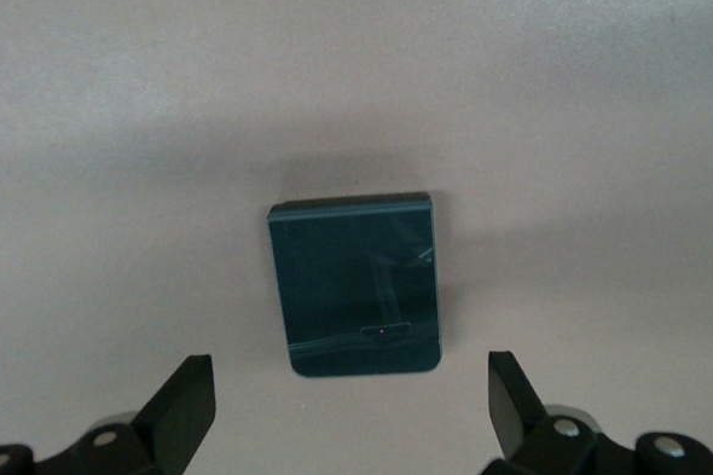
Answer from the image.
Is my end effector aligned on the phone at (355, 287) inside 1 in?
yes
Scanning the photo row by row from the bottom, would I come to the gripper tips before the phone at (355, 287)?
yes
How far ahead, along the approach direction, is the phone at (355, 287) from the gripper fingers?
43 mm
